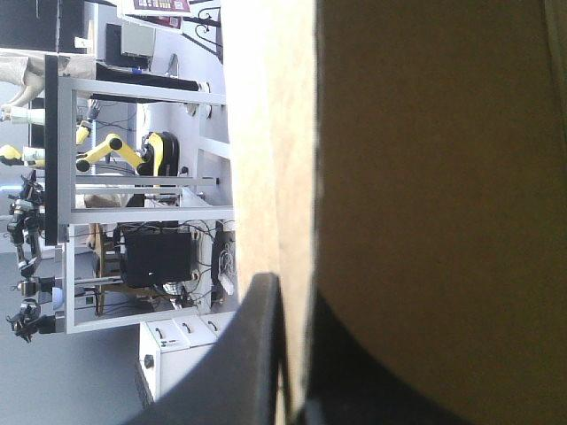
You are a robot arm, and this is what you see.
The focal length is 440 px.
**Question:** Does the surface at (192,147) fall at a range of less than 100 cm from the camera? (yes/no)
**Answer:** no

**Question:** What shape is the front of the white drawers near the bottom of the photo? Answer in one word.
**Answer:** Rectangular

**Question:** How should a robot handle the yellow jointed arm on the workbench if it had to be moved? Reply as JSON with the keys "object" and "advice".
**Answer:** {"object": "yellow jointed arm", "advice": "Support it by its base and avoid pulling on its joints or any cables."}

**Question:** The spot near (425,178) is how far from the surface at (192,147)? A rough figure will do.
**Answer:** 322 cm

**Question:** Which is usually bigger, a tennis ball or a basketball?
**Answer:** A basketball

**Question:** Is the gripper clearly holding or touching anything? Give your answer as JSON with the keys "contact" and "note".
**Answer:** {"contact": "unclear", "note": "A large tan surface fills much of the view very close to the camera, with a dark blurry shape in front of it, but a grip or touch can't be confirmed."}

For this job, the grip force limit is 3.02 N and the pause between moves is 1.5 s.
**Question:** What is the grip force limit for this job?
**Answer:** 3.02 N

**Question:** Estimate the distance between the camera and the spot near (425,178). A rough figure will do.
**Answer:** 10 cm

